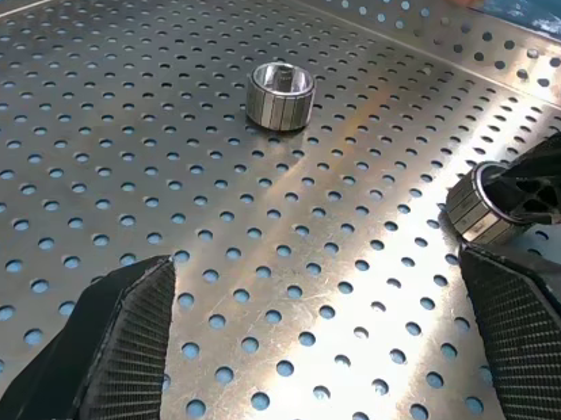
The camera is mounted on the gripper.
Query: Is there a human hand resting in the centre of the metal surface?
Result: No, there is not.
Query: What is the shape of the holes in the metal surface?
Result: They are round.
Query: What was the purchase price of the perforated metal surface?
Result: The photo cannot show that.
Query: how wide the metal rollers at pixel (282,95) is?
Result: 3.4 cm
